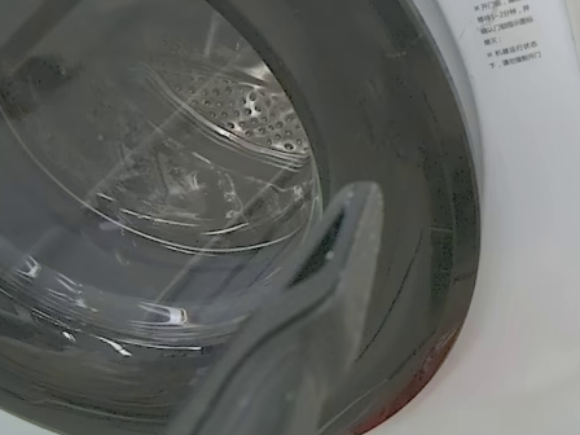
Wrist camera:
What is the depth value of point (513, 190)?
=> 38.1 cm.
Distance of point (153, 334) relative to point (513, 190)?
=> 30.8 cm.
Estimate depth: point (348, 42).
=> 30.8 cm.
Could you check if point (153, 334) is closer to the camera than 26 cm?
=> Nope.
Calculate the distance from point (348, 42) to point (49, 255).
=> 34.7 cm.
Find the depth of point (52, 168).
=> 55.2 cm.
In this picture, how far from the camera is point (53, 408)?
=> 58.5 cm.
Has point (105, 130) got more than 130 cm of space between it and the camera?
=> Nope.
